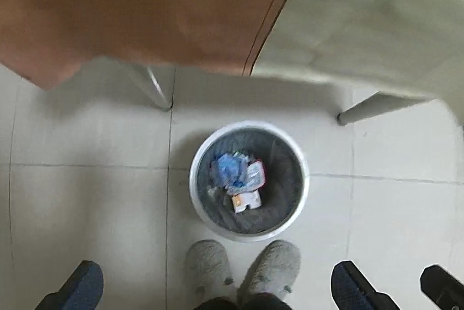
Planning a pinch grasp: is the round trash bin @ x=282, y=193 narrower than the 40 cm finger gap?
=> yes
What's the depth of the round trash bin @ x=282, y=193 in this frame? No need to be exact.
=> 25 in
